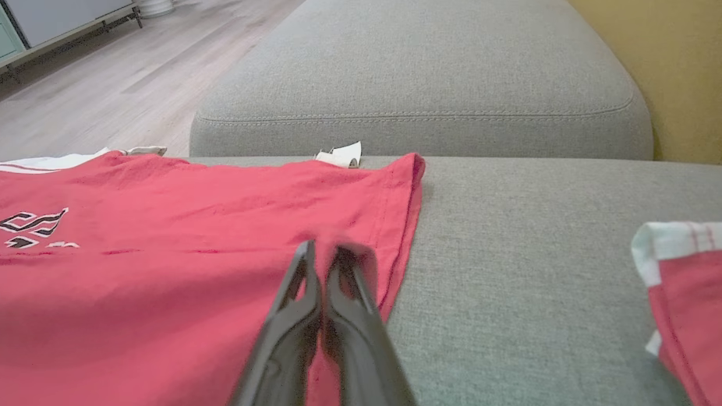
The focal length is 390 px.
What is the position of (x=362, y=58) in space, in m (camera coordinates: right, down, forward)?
(0.001, -0.180, 0.491)

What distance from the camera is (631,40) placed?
1.654 ft

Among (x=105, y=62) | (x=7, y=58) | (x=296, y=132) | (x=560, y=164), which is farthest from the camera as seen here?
(x=105, y=62)

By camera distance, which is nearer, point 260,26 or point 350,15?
point 350,15

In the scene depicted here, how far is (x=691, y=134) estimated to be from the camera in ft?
1.296

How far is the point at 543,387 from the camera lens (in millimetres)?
142

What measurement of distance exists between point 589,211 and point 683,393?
10.6cm

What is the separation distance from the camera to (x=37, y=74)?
6.564 ft

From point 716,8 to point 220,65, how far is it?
1716mm

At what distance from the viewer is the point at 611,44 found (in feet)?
1.847

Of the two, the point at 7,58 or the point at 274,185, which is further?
the point at 7,58

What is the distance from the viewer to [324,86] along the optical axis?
46.2 centimetres

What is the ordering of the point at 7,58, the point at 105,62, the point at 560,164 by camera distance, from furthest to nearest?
the point at 105,62 > the point at 7,58 > the point at 560,164

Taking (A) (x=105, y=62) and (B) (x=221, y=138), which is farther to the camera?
(A) (x=105, y=62)

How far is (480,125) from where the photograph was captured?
0.411 metres

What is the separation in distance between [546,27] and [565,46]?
67mm

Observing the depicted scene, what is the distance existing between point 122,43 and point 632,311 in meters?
2.903

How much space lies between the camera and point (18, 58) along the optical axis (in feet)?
5.798

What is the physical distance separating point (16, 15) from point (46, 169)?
2.228 metres

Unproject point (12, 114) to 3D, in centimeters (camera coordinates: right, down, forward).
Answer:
(-156.0, -40.1, 154.8)

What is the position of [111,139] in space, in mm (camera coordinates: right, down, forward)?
(-849, -217, 1227)

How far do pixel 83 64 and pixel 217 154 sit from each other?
223.0 cm

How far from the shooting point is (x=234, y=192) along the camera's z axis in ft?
0.818
